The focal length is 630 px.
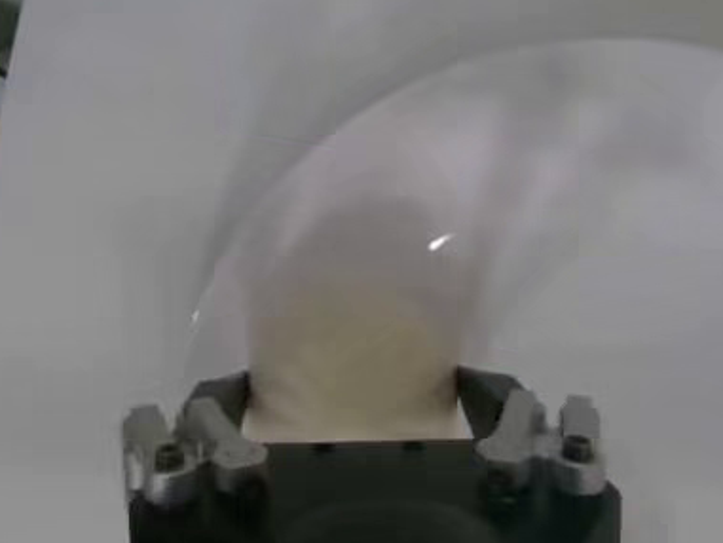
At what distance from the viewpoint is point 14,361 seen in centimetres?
27.0

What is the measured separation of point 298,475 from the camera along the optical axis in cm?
15.7

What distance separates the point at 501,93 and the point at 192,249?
0.138 metres

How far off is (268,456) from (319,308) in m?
0.090

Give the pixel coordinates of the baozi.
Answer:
[355, 302]

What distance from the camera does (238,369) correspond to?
0.785 ft

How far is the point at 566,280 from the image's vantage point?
9.68 inches

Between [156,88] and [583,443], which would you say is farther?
[156,88]

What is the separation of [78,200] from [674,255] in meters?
0.243

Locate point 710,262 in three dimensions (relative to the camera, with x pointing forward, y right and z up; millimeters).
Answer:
(241, 132, 3)

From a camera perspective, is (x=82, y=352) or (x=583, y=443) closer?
(x=583, y=443)

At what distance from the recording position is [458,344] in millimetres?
251

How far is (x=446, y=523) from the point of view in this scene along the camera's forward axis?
0.447ft

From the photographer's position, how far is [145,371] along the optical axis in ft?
0.871

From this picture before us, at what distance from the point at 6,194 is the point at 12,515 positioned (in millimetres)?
142

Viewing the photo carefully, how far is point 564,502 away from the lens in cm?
15.1

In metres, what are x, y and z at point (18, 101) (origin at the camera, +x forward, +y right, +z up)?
(0.262, -0.149, 0.074)
